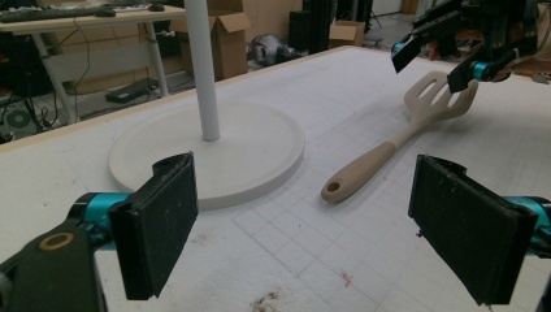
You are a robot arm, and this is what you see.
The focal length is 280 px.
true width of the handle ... 0.022 metres
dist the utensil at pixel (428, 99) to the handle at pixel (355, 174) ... 0.200 metres
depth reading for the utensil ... 0.373 metres
